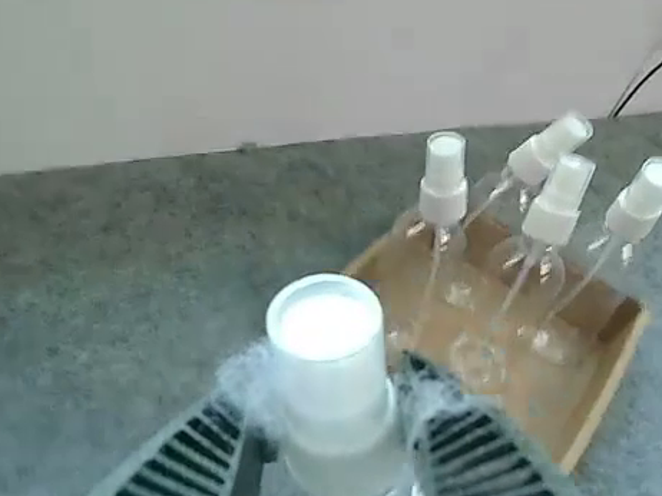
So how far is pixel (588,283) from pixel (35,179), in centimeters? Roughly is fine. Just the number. 37
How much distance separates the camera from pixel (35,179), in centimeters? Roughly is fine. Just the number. 45
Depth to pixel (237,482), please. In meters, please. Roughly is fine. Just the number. 0.10
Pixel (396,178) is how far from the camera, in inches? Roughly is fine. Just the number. 21
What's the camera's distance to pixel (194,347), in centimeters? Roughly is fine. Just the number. 37
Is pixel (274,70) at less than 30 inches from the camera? Yes
